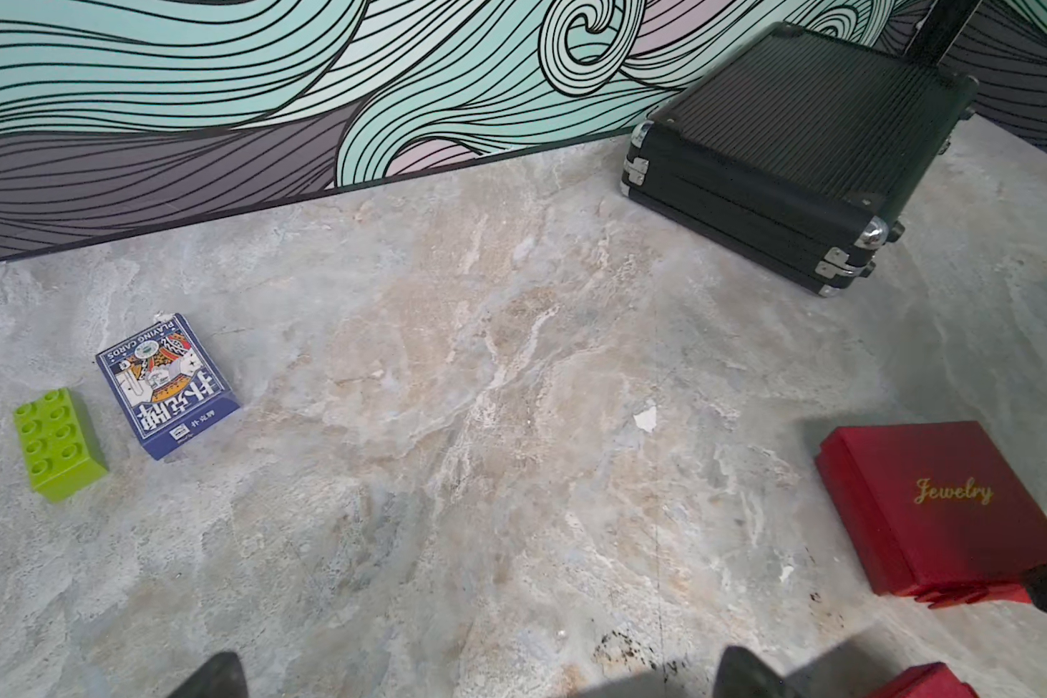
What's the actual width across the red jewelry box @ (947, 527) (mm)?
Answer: 103 millimeters.
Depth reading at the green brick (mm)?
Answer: 294 millimeters.
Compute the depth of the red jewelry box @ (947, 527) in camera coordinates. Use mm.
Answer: 257 millimeters.
